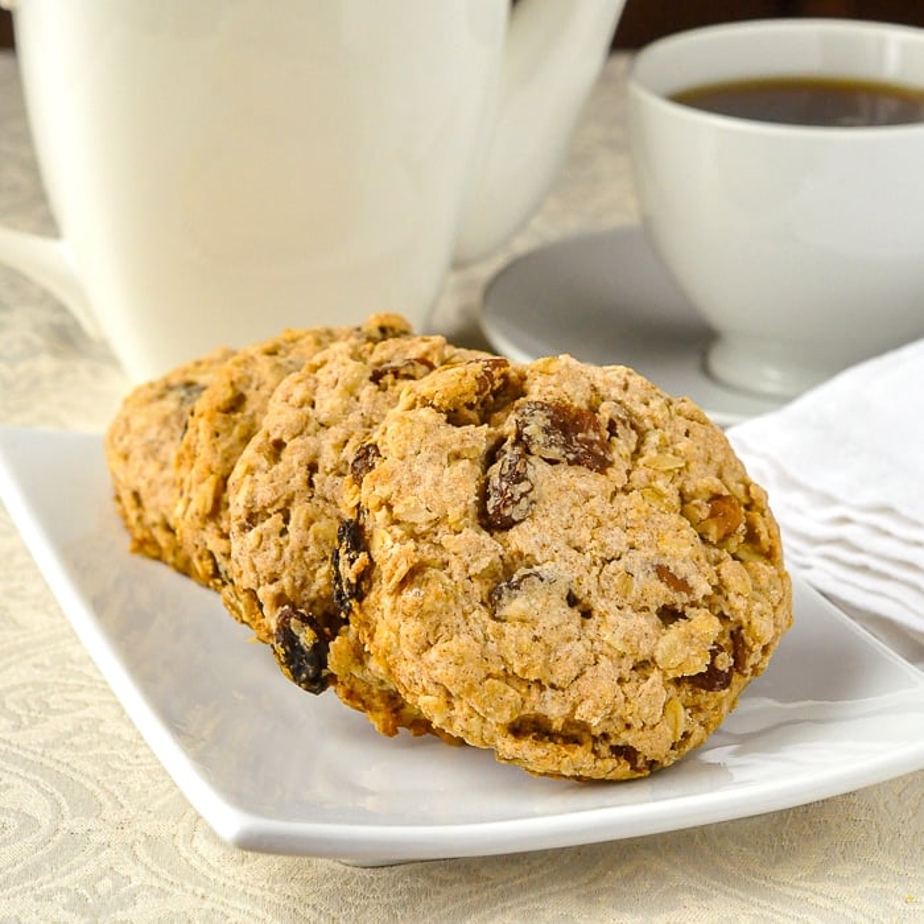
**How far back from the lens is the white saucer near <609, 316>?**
57 cm

